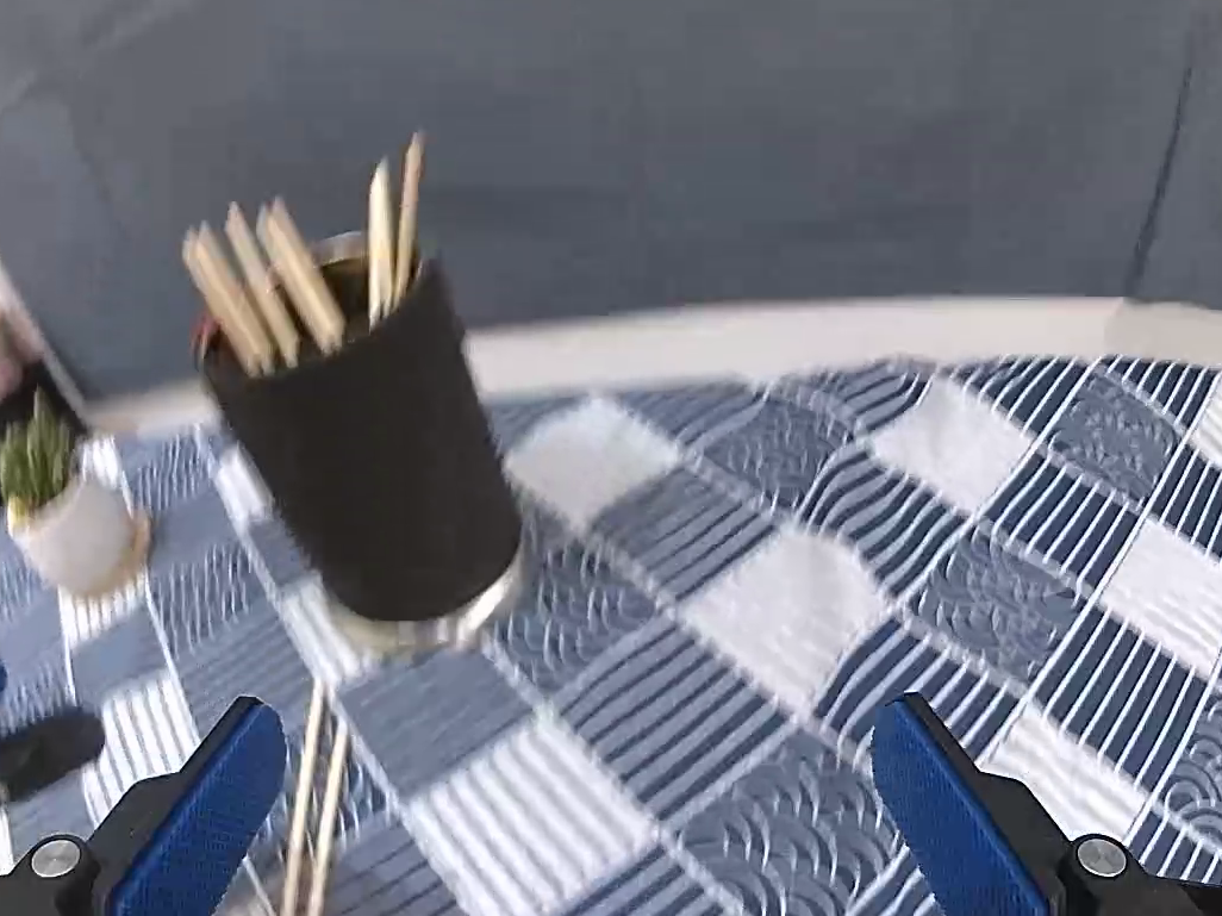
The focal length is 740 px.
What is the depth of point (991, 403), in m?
0.36
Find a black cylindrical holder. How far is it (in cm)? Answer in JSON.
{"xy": [368, 444], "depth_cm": 26.2}
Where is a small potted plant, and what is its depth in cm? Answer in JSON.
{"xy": [70, 525], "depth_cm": 37.2}
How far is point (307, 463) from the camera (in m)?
0.26
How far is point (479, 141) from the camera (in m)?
0.40
